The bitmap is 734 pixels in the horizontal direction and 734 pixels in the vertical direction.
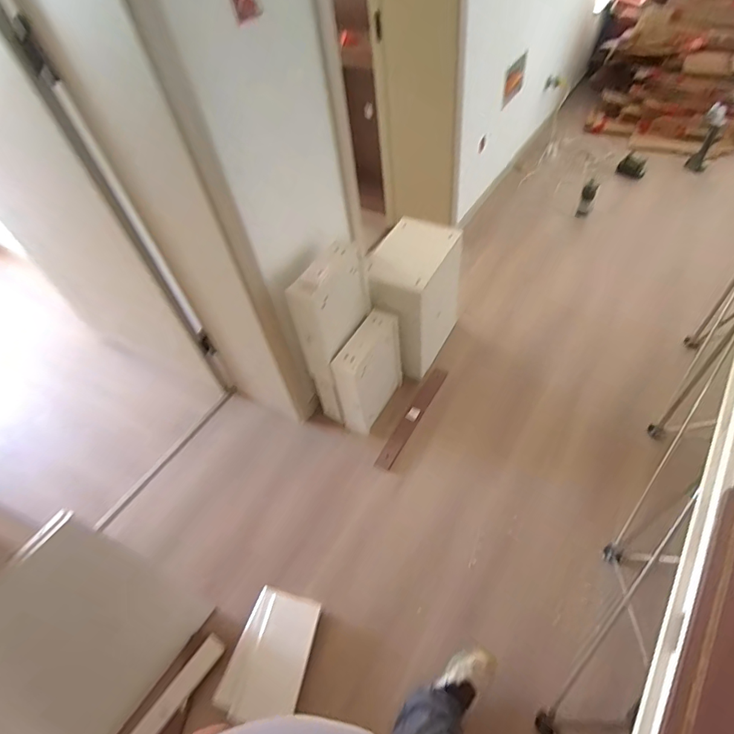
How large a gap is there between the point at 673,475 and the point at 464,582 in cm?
70.6

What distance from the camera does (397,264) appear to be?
169.8 cm

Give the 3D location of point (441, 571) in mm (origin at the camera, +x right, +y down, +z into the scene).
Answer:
(240, 658, 1406)

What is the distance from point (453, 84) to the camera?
7.095 feet

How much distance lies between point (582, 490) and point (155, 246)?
1717 mm

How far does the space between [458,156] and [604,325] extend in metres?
1.157

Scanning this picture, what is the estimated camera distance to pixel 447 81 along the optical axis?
216.5 cm

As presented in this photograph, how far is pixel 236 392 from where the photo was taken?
6.552 ft

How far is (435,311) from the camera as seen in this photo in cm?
184.1

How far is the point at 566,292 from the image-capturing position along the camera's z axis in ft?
7.326

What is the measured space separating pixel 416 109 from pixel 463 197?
1.730 feet

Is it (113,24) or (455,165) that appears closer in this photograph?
(113,24)

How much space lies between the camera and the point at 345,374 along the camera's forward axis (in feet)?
4.956

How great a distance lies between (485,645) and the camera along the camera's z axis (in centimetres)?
131.4

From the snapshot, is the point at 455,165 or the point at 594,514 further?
the point at 455,165

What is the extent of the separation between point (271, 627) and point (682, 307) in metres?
2.255

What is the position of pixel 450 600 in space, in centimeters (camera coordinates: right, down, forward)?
(26.3, 73.5, 136.6)

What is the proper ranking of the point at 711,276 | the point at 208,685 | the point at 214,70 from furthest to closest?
the point at 711,276 > the point at 208,685 > the point at 214,70

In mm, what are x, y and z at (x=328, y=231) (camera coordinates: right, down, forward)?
(-128, -461, 1570)

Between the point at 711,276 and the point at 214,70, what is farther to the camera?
the point at 711,276

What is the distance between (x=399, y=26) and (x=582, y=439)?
1992 mm

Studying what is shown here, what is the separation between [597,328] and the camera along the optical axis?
200.8cm

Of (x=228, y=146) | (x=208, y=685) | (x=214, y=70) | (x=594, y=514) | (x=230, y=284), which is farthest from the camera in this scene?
(x=230, y=284)
